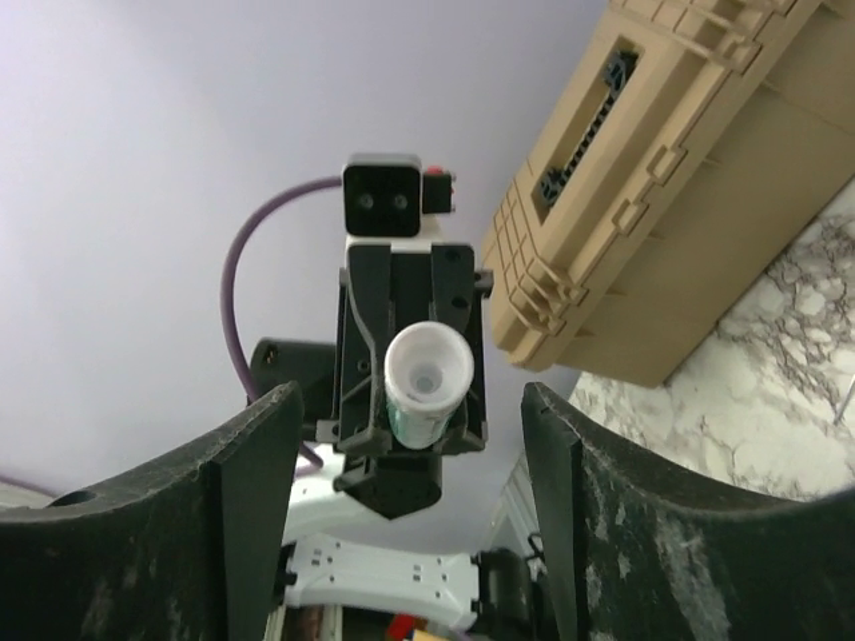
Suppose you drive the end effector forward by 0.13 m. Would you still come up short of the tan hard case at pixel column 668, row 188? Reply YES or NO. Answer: YES
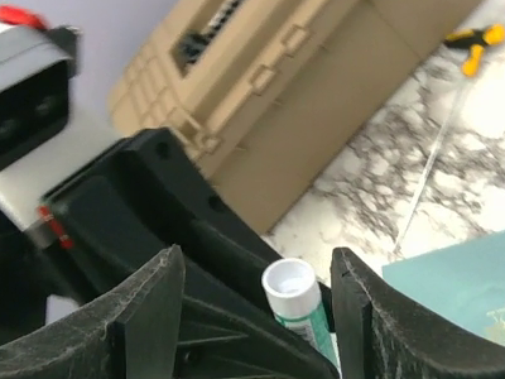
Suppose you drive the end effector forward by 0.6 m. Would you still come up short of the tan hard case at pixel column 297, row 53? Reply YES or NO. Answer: NO
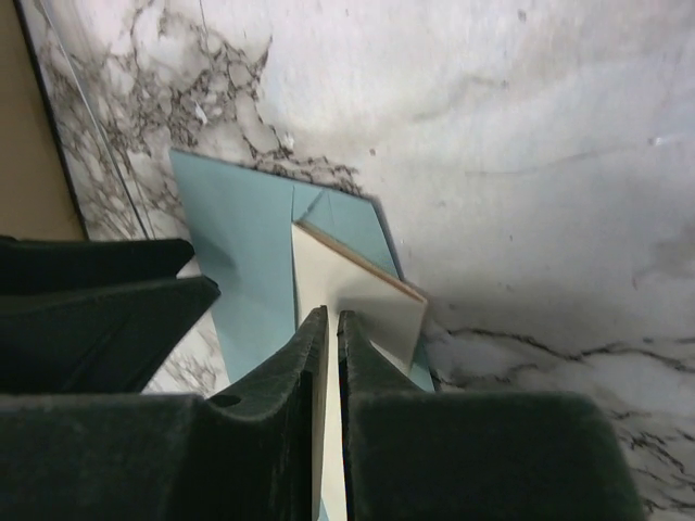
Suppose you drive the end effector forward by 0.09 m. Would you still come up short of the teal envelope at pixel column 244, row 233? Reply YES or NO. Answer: NO
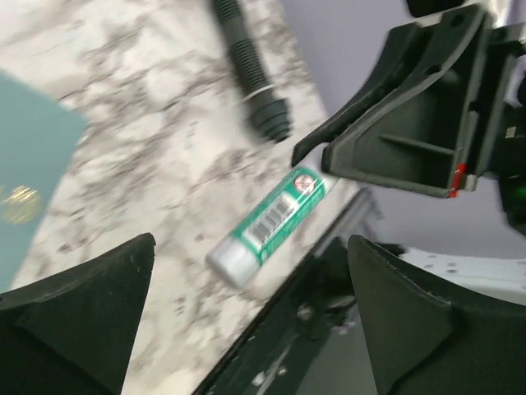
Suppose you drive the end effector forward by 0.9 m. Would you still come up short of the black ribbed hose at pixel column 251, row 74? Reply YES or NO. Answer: NO
